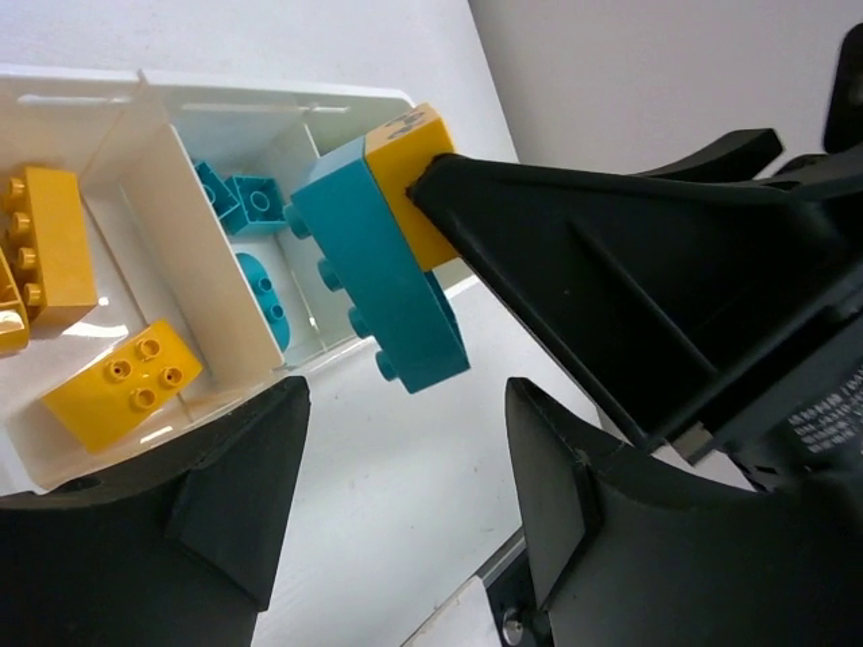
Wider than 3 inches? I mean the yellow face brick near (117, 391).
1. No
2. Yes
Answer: 1. No
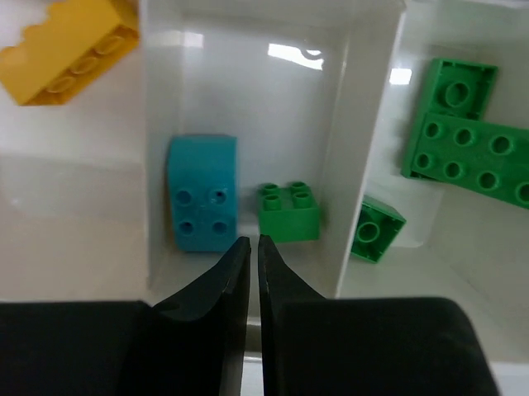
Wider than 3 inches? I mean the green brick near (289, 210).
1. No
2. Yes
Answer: 1. No
